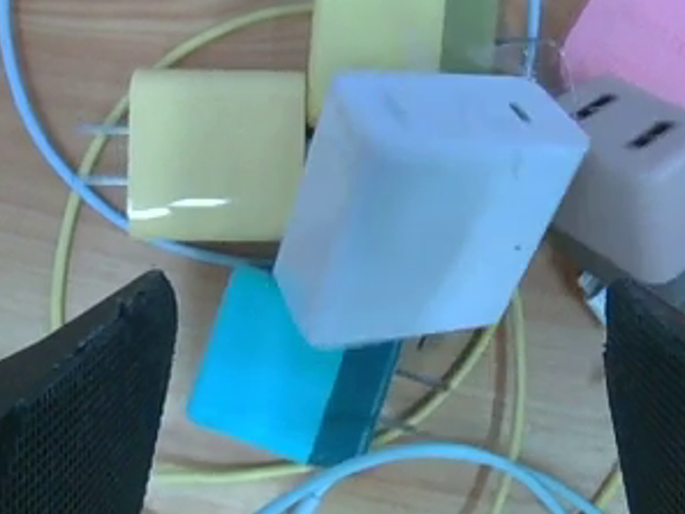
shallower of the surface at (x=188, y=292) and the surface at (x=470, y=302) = the surface at (x=470, y=302)
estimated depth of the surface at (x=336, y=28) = 215 millimetres
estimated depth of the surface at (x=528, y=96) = 178 millimetres
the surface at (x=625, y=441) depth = 134 millimetres
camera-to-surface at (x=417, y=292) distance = 177 millimetres
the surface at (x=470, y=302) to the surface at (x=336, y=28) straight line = 77 millimetres
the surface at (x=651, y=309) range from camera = 125 millimetres
